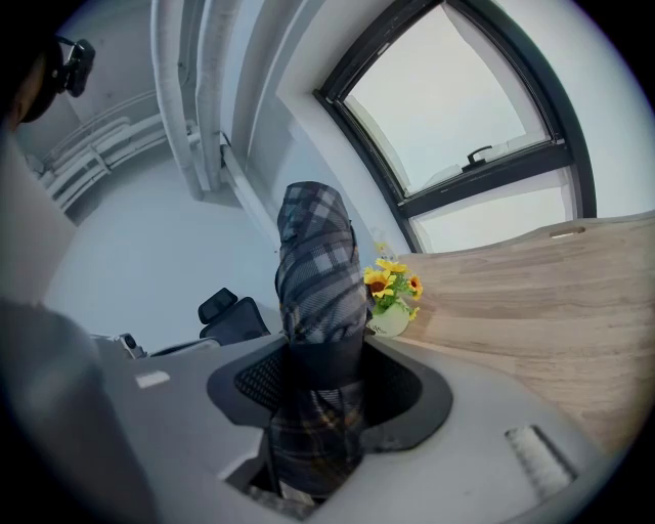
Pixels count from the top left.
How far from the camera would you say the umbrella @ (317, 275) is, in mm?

roughly 89 mm

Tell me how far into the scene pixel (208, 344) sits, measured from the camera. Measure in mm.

roughly 130 mm

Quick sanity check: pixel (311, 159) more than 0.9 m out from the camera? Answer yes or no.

no

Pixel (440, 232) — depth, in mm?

roughly 754 mm

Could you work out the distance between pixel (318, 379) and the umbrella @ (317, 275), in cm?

roughly 6.3 cm

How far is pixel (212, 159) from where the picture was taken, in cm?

roughly 88.8 cm

